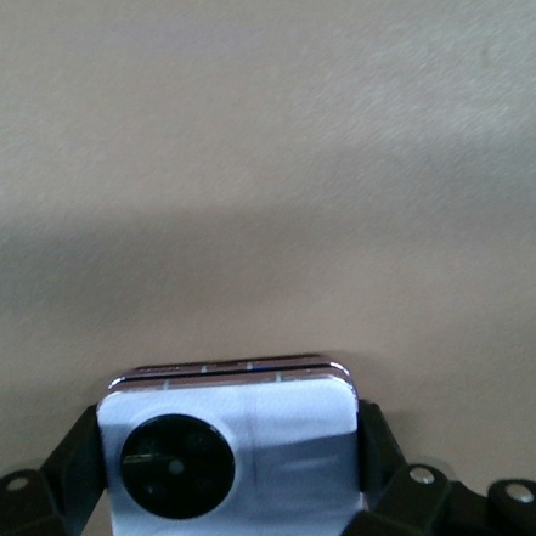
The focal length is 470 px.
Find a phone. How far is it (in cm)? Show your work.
Location: (240, 445)
Edge pixels: (104, 456), (357, 443)
Apparent span = √((357 - 104)² + (456 - 443)²) = 253 px
Physical span ≈ 7.3 cm
Distance = focal length · physical span / apparent span = 470 · 7.3 / 253 = 13.6 cm
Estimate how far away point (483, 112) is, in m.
0.136
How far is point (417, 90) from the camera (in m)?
0.135
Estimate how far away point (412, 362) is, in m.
0.146
